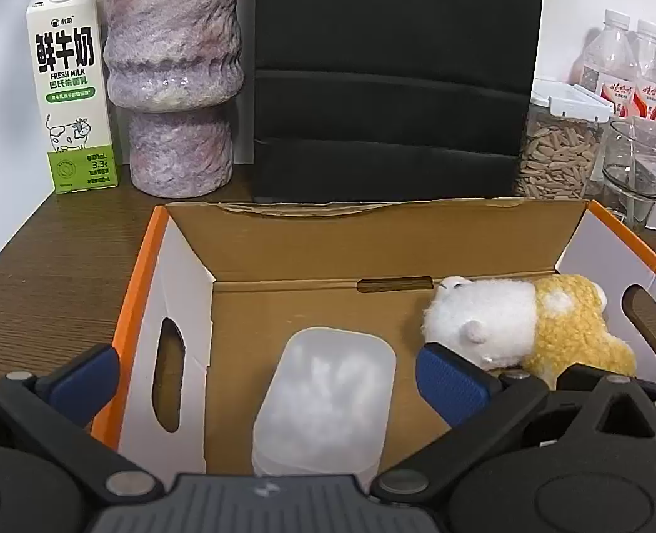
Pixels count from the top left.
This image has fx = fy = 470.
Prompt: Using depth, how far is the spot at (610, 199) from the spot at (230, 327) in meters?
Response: 0.415 m

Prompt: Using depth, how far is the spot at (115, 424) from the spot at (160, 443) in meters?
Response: 0.033 m

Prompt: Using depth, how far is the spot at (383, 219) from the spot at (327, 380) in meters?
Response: 0.167 m

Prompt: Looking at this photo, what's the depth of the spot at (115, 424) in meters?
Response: 0.155 m

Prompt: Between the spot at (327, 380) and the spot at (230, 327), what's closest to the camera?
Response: the spot at (327, 380)

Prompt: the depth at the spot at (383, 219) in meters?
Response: 0.313 m

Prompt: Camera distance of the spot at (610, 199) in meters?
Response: 0.440 m

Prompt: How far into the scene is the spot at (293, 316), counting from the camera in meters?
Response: 0.313 m

